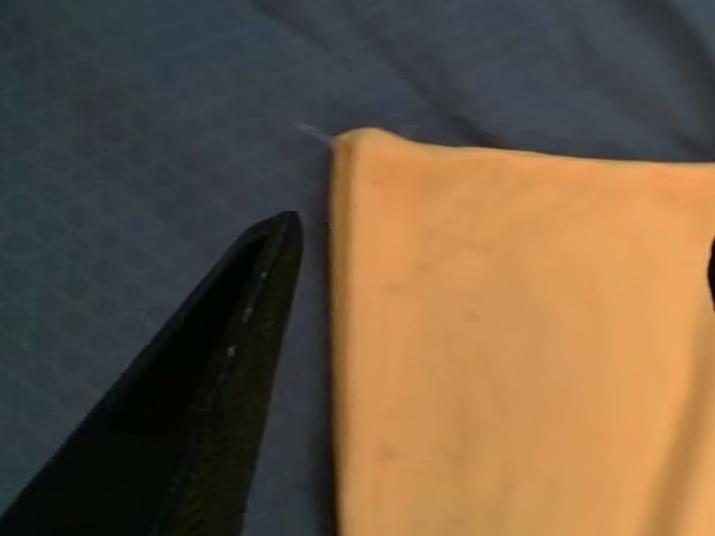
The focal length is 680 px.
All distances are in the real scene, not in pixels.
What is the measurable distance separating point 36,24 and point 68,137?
2.9 centimetres

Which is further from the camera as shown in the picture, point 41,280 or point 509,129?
point 509,129

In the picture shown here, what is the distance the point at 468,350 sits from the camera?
209 millimetres

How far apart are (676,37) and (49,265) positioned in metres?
0.23

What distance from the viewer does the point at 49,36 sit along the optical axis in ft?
0.59

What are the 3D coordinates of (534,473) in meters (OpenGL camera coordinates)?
(0.058, -0.067, -0.215)

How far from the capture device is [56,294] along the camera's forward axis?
178mm

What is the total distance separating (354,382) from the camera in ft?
0.65

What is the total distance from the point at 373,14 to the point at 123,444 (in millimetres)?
169

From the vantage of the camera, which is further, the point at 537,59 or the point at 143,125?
the point at 537,59

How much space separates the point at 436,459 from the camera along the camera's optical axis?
0.669 feet

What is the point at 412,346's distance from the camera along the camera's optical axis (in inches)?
8.03

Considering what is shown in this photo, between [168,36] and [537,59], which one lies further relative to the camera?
[537,59]

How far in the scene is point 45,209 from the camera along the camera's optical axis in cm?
17.8

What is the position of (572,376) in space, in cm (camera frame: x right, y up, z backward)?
(7.2, -3.7, -22.2)

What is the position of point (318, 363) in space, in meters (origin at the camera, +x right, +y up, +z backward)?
(-0.010, -0.027, -0.196)

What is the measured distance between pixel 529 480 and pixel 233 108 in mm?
145

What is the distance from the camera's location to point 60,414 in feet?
0.58

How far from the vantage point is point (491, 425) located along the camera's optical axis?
21.1 cm

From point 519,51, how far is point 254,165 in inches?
3.92
